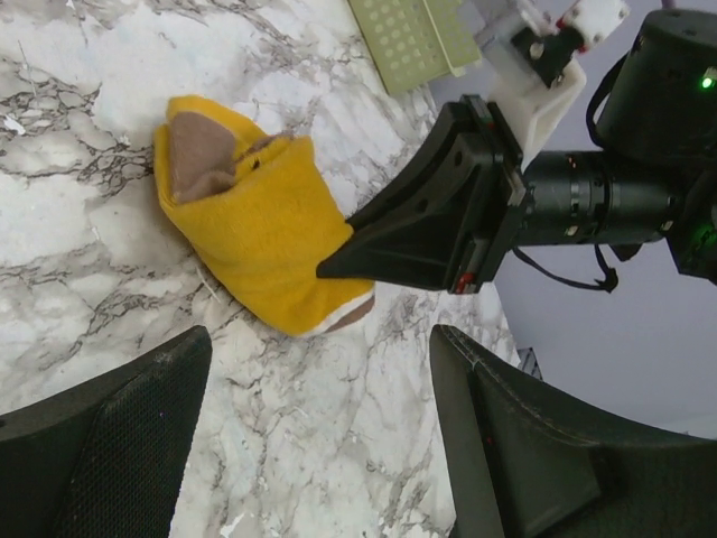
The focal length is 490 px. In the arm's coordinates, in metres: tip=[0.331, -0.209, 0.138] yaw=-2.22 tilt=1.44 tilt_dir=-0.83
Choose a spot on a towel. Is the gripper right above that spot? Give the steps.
Towel: at (244, 195)
Spot straight below the gripper: (93, 394)
Offset right in the picture: about 0.020 m
Offset up in the picture: about 0.093 m
Picture right, in the arm's axes = (cos(yaw), sin(yaw)) = (cos(-2.22), sin(-2.22)) = (-0.605, -0.797)
Picture up, in the arm's axes = (-sin(yaw), cos(yaw)) = (0.797, -0.605)
Move = offset right * picture right + offset up * picture up = 0.020 * (-0.605, -0.797) + 0.093 * (0.797, -0.605) = (0.062, -0.072) m
New position = tip + move = (0.331, -0.209) + (0.062, -0.072) = (0.393, -0.281) m
Distance to move = sqrt(0.062^2 + (-0.072)^2) = 0.095 m
Lined up (within 0.02 m)? 0.095 >= 0.02, so no
